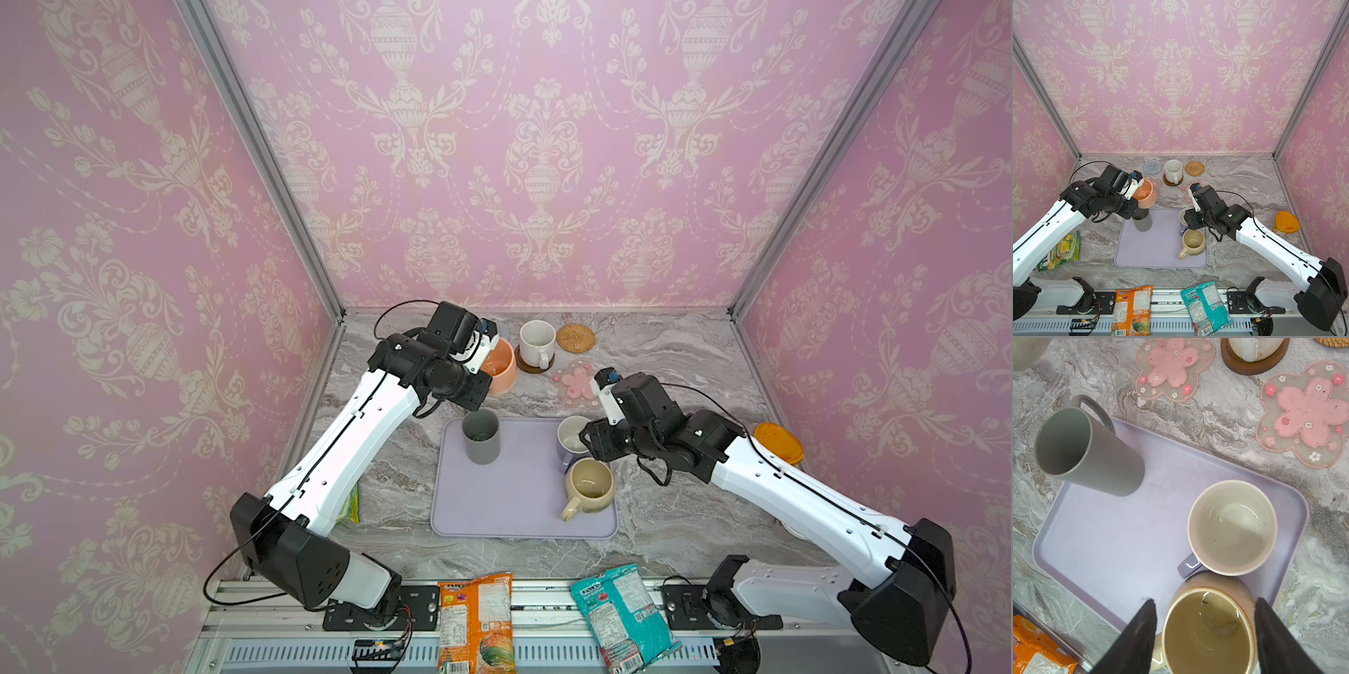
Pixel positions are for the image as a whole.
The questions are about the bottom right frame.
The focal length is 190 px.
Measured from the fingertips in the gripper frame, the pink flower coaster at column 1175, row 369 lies 47 mm left, 133 mm up and 339 mm forward.
